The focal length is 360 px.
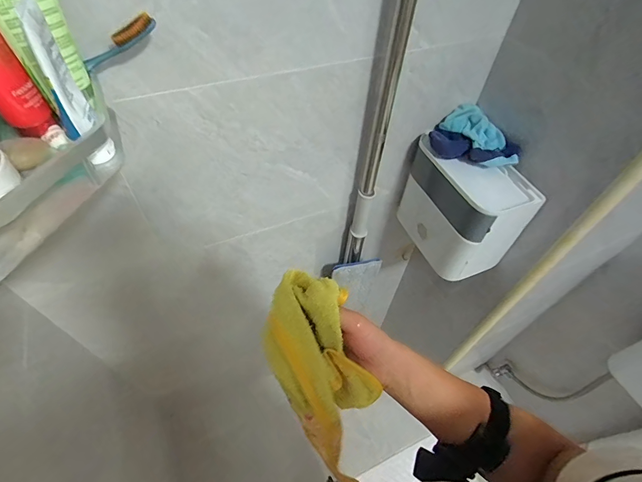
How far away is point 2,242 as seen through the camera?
0.939ft

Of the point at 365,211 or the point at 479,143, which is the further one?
the point at 365,211

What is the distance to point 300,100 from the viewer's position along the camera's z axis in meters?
0.517

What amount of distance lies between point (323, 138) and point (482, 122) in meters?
0.289

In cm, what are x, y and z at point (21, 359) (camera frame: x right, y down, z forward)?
(-43.5, 17.2, 52.9)

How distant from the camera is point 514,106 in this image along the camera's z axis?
61.2cm

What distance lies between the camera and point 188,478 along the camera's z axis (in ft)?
3.652

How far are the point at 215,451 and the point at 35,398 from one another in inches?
30.41

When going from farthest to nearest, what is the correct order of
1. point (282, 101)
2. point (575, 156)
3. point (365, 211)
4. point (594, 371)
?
point (594, 371)
point (365, 211)
point (575, 156)
point (282, 101)

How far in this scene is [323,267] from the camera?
885 millimetres

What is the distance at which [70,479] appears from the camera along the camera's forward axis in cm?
55.2

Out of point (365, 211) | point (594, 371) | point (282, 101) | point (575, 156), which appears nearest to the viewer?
point (282, 101)

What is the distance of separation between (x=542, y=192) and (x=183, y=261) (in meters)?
0.637

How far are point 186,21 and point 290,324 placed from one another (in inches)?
13.14

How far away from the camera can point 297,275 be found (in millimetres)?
360

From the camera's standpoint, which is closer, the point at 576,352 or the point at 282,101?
the point at 282,101

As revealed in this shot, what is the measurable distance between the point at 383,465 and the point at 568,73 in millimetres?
1223

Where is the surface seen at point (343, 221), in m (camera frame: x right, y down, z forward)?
(0.050, -0.042, 0.791)

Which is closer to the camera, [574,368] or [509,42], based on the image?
[509,42]

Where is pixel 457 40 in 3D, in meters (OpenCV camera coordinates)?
(0.211, -0.309, 0.561)

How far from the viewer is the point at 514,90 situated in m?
0.601

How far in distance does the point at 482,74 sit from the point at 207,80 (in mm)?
468

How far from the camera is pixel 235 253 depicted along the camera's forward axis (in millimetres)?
720
